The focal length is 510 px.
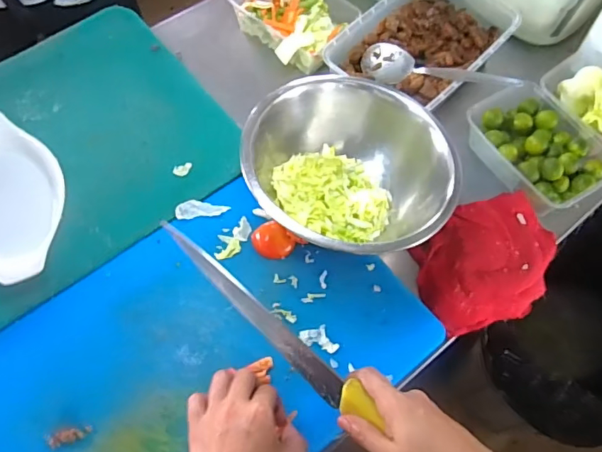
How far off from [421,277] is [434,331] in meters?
0.069

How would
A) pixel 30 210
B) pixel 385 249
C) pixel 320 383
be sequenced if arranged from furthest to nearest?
pixel 30 210 → pixel 385 249 → pixel 320 383

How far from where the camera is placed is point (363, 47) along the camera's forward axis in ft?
2.263

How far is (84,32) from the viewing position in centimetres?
70.8

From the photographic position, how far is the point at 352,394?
446 millimetres

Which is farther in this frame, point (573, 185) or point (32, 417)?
point (573, 185)

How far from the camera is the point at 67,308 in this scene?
0.546 metres

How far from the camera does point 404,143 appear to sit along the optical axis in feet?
1.830

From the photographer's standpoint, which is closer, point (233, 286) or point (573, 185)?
point (233, 286)

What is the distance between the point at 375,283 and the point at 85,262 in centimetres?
32.2

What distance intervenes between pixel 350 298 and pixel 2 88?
53.2 cm

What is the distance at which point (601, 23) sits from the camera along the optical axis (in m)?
0.674

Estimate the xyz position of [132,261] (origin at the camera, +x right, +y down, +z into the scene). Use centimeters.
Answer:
(-19.1, 4.0, 57.3)

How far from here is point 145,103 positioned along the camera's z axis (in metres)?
0.661

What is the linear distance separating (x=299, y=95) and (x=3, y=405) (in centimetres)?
42.3

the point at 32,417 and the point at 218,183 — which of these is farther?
the point at 218,183

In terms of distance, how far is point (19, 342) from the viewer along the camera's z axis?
524 millimetres

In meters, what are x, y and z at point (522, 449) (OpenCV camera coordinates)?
(0.556, 0.561, 1.272)

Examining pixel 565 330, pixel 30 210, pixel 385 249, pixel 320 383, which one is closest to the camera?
pixel 320 383

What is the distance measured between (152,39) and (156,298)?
0.370 meters

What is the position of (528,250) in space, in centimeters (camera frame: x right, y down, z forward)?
(27.4, 2.9, 60.8)

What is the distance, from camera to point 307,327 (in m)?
0.544

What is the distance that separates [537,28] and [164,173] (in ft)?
1.847
